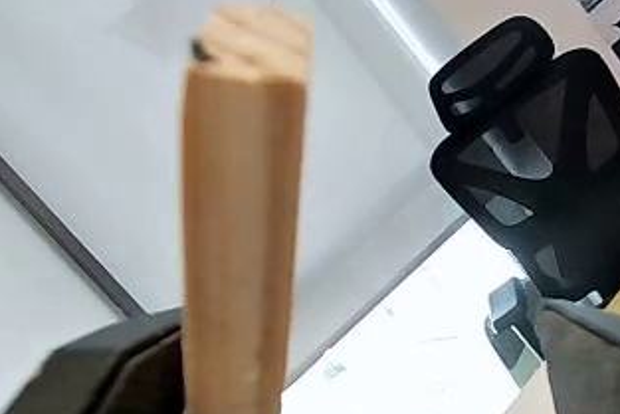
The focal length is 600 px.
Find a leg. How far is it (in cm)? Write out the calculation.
Pixel: (238, 365)
Opposite edges: (182, 359), (287, 367)
Span in pixels = sqrt((287 - 182)**2 + (367 - 359)**2) = 105 px
Real span ~ 1.2 cm
Depth = focal length * real span / span in pixels = 600 * 1.2 / 105 = 6.9 cm
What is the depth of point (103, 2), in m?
1.552
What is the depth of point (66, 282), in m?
1.410
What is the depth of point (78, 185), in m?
1.463
